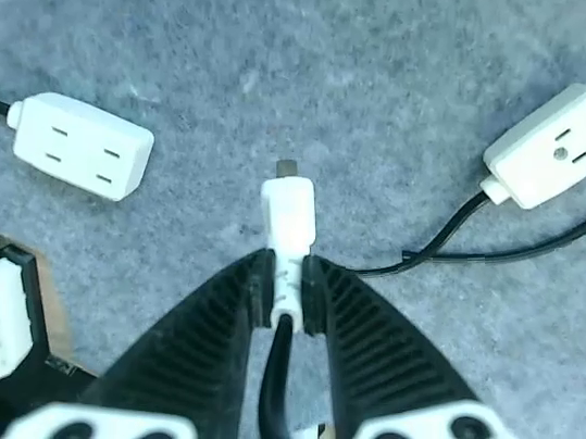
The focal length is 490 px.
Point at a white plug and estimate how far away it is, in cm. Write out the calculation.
Location: (573, 135)
Opposite edges: (525, 119), (573, 185)
Size in the image = √((573 − 525)² + (185 − 119)²) = 82 px
Physical size ≈ 3.3 cm
Depth = focal length × physical size ÷ size in the image = 490 × 3.3 ÷ 82 = 19.7 cm
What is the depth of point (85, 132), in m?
0.20
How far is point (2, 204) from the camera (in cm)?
23.0
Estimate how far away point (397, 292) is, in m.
0.24
